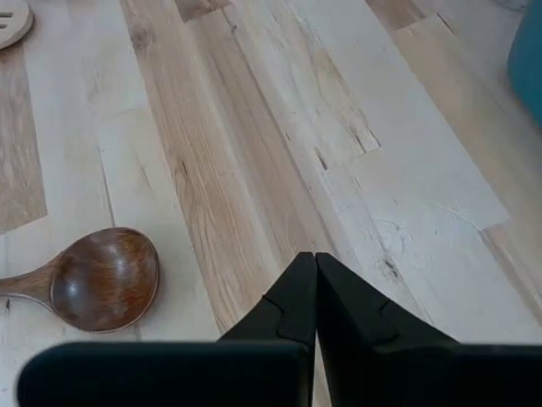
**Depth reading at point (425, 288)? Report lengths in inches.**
Roughly 7.7 in

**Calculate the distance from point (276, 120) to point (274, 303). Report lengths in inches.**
Roughly 7.5 in

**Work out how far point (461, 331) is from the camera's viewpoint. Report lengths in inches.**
Roughly 7.3 in

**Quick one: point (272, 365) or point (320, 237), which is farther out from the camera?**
Point (320, 237)

